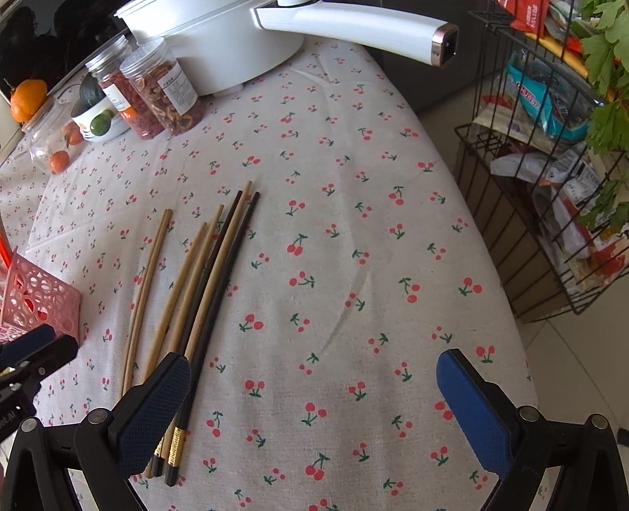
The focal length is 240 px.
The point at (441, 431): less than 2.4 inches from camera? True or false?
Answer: false
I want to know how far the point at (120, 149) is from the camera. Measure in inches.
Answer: 12.8
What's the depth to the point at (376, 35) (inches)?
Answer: 7.0
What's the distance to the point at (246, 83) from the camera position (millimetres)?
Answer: 321
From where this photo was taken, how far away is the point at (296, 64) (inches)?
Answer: 12.6
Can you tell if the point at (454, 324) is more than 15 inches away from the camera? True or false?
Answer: false
